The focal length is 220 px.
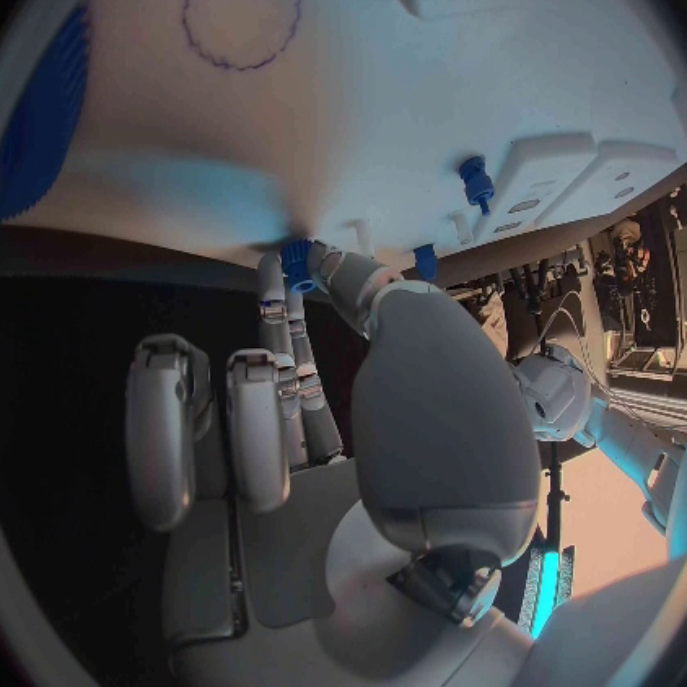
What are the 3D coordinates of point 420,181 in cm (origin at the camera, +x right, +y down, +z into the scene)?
(3.7, -6.3, 9.1)

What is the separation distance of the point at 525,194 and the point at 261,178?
0.474 ft

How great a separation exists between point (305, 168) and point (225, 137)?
31 mm

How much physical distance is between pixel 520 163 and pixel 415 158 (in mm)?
52

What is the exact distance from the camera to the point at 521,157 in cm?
6.5

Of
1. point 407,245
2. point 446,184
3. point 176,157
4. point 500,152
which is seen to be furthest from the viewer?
point 407,245

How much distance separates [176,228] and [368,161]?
8.4 cm

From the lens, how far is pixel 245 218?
87 mm

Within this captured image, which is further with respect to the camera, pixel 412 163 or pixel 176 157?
pixel 412 163

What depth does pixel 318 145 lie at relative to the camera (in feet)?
0.199

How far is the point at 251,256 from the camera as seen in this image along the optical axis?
123 mm

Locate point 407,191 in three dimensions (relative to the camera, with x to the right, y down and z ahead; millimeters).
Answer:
(32, -62, 98)

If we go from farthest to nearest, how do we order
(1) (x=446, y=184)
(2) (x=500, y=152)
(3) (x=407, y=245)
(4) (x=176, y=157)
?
(3) (x=407, y=245) → (1) (x=446, y=184) → (2) (x=500, y=152) → (4) (x=176, y=157)

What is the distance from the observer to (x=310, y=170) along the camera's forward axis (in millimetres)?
71

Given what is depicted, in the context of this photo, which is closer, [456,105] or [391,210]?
[456,105]

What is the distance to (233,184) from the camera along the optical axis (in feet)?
0.214

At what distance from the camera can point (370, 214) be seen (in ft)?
0.371

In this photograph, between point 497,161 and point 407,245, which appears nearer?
point 497,161

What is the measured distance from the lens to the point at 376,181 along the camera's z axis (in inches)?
3.41

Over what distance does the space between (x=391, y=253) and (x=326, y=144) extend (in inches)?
5.32

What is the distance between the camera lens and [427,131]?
6.1 cm

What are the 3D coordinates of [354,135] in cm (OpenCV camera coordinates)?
(0.3, -5.5, 6.0)

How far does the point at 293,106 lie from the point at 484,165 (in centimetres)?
8.7
